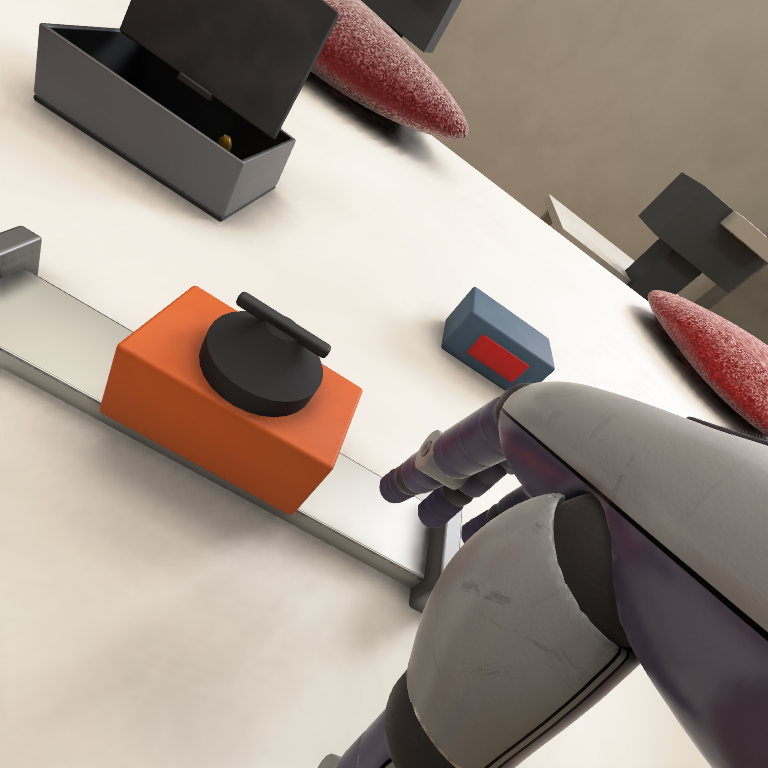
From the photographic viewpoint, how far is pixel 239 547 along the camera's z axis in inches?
8.32

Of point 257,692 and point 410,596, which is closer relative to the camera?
point 257,692

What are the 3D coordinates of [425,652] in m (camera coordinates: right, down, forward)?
(0.008, 0.051, 0.086)

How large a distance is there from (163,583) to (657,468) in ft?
0.616

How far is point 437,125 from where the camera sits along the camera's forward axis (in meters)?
0.824

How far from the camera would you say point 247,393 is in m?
0.184

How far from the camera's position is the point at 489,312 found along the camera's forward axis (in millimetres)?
433

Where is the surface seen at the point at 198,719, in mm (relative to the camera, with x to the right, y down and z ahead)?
(-66, 120, 163)

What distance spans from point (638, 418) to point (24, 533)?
0.681 feet

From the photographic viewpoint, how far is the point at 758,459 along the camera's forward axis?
2.48 inches

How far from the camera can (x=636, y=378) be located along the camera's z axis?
28.83 inches

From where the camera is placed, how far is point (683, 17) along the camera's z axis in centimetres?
285.5

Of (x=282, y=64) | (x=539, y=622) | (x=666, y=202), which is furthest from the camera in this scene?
(x=666, y=202)

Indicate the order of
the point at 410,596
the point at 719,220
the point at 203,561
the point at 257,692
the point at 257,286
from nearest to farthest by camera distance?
the point at 257,692 → the point at 203,561 → the point at 410,596 → the point at 257,286 → the point at 719,220

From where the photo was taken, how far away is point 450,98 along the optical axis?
859 mm

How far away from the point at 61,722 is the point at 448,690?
14.1 centimetres

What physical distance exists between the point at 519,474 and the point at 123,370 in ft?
0.524

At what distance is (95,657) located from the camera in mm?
159

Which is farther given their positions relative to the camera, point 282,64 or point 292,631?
point 282,64

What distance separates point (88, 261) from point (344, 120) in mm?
653

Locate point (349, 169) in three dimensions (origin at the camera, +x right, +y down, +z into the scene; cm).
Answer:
(-4.8, -30.0, 63.8)

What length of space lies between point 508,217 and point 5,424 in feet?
3.263

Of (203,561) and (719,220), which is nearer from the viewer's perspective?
(203,561)
